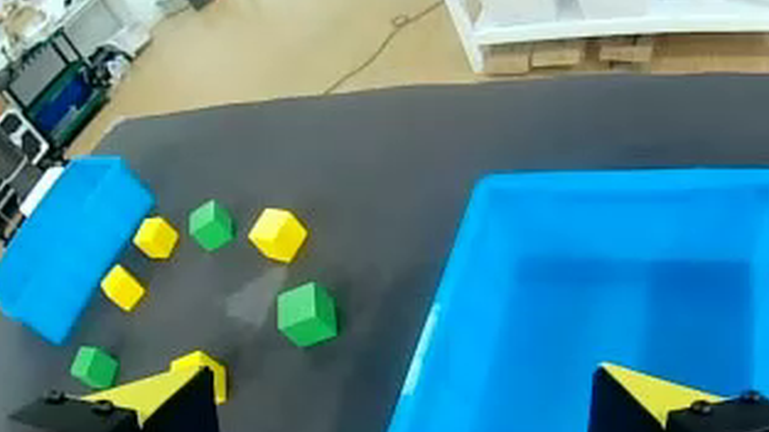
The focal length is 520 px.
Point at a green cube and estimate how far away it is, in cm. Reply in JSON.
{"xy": [310, 320], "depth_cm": 33.3}
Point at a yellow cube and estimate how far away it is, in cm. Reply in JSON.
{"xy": [276, 234], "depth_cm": 40.6}
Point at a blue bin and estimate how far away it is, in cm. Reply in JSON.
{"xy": [57, 256], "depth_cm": 45.5}
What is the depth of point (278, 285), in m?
0.41
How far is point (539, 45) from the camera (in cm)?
165.5
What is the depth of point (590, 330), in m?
0.28
